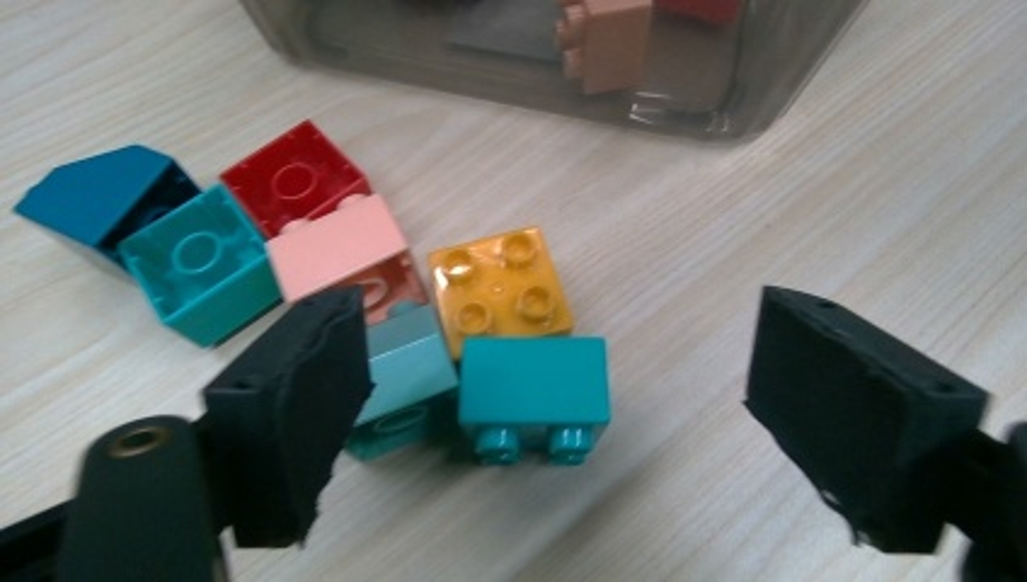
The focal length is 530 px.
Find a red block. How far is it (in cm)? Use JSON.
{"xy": [294, 178], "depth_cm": 15.6}
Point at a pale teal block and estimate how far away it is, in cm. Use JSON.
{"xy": [408, 372], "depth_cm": 11.6}
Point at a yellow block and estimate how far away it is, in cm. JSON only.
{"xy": [502, 289], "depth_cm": 13.7}
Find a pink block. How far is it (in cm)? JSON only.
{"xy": [340, 253], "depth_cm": 12.9}
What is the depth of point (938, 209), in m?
0.164
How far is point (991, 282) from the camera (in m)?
0.153
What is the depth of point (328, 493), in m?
0.134
